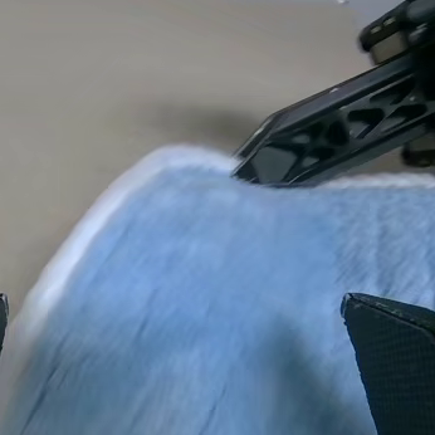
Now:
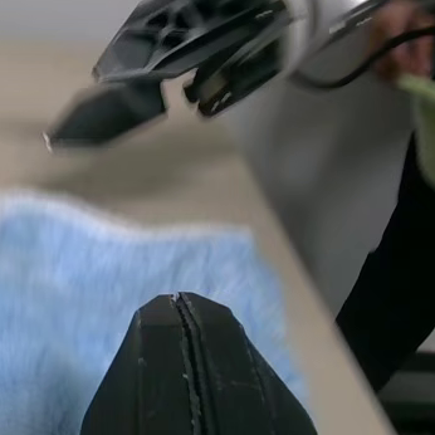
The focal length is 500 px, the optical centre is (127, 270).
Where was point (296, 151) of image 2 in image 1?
out of view
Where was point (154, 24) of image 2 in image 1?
moved
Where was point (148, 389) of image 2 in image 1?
on the gripper
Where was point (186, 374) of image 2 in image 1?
on the gripper
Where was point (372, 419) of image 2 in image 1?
out of view
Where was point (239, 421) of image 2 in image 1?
on the gripper
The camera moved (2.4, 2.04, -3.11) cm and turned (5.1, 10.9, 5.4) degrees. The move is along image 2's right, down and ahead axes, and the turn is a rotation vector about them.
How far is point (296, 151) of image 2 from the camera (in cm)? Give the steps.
In image 1: out of view, so can't triangulate
Estimated depth: about 84.2 cm
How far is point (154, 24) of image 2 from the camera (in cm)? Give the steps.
In image 1: it moved, so can't triangulate
Estimated depth: about 20.2 cm
